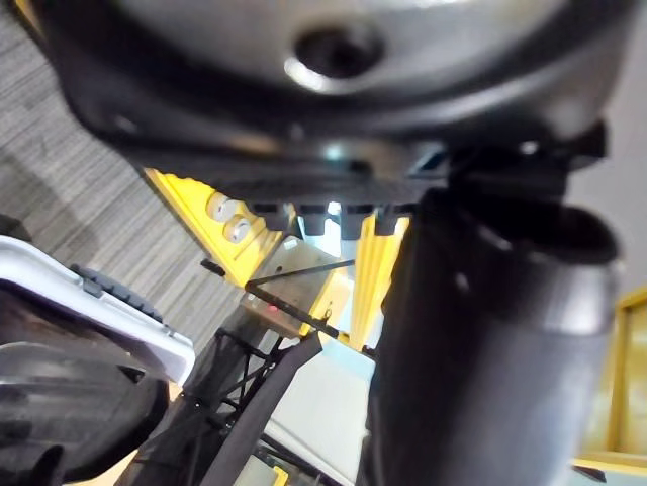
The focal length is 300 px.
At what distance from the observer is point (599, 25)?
3.6 cm

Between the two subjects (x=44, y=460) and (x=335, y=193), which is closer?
(x=335, y=193)

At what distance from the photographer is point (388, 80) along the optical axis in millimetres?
43

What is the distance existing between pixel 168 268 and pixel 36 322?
3.216ft

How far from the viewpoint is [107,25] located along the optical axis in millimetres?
39

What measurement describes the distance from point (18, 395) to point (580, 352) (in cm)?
41.7

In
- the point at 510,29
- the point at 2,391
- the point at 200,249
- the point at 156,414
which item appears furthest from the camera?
the point at 200,249

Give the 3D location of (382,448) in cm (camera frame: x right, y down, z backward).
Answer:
(1.0, 4.1, -6.7)

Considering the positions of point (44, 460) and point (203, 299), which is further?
point (203, 299)

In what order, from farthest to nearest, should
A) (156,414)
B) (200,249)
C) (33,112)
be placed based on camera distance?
1. (200,249)
2. (33,112)
3. (156,414)

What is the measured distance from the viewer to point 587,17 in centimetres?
3.6

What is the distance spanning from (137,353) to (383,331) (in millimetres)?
478

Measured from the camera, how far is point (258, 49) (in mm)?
41

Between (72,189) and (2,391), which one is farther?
(72,189)

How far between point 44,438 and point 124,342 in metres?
0.122

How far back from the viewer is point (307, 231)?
0.113 meters

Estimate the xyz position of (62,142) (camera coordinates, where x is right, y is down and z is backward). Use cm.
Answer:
(-62.1, -27.2, -67.7)

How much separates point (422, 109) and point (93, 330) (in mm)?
436

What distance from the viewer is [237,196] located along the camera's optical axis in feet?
0.251

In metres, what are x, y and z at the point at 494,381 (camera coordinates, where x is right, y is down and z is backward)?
(0.024, 0.018, -0.046)

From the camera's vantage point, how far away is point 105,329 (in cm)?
36.8

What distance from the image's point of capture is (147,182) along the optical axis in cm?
92.3

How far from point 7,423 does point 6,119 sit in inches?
24.52
